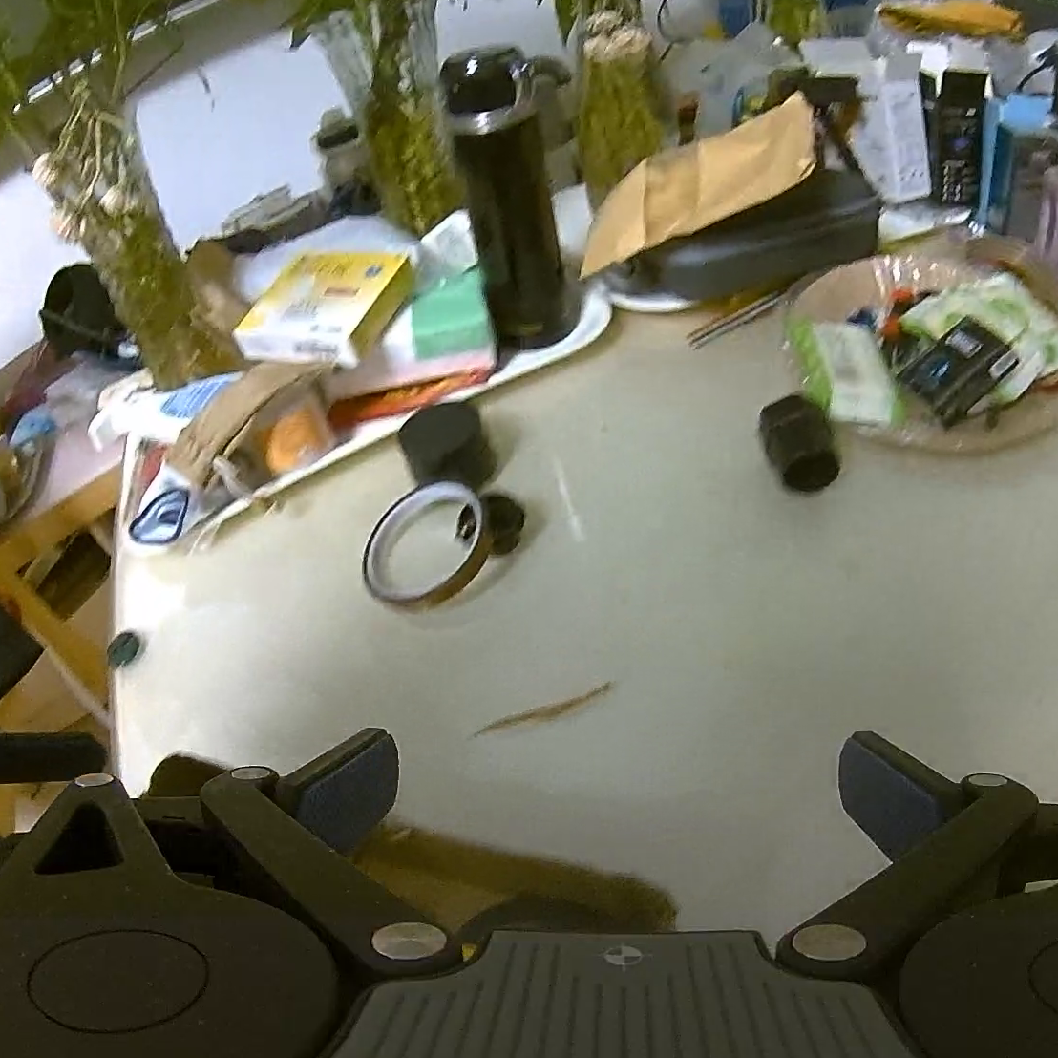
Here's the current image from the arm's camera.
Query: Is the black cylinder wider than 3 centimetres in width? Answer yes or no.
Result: Yes.
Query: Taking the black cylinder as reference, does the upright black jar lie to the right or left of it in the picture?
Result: Left.
